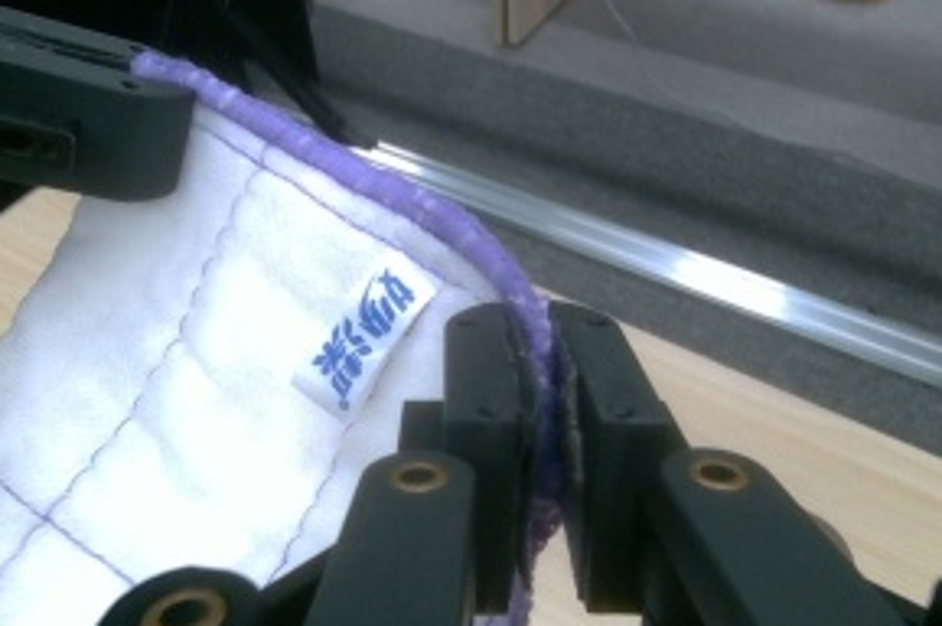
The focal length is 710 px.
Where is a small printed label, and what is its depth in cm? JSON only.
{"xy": [389, 298], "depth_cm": 11.4}
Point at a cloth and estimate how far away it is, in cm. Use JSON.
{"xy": [255, 272], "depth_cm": 12.5}
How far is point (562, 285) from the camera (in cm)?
124.1
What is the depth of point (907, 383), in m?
1.08
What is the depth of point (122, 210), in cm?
14.8
